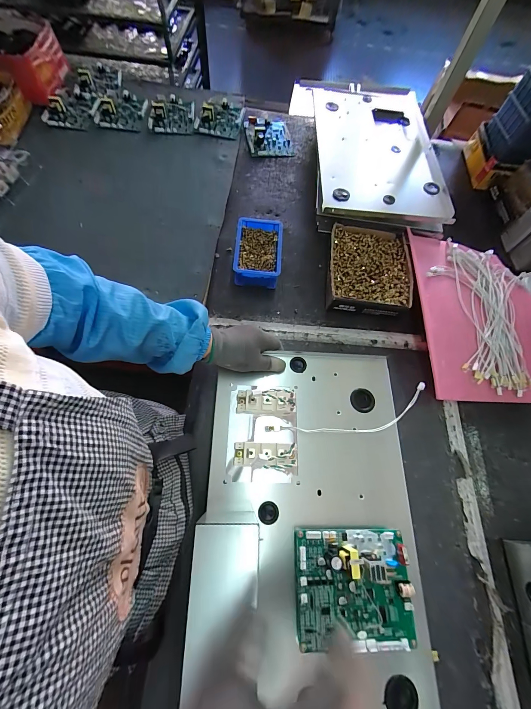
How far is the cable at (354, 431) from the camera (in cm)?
48.8
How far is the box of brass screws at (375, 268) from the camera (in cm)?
63.1
